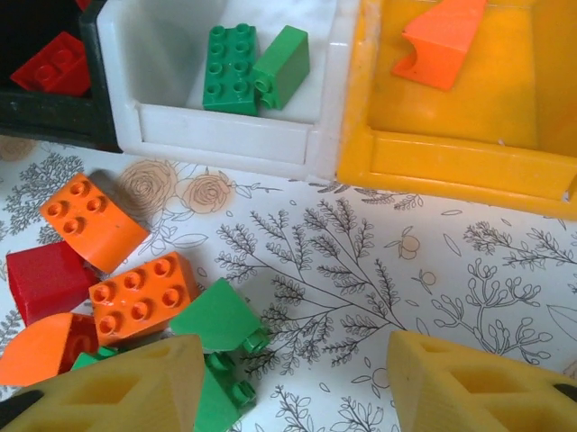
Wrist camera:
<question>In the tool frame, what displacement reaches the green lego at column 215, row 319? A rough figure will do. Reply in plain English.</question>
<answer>Move the gripper 0.03 metres to the left, 0.03 metres down and 0.05 metres forward.</answer>
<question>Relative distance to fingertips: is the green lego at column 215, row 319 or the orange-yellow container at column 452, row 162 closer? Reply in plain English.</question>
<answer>It's the green lego.</answer>
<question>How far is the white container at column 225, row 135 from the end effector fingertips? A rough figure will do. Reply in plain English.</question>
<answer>My estimate: 0.12 metres.</answer>
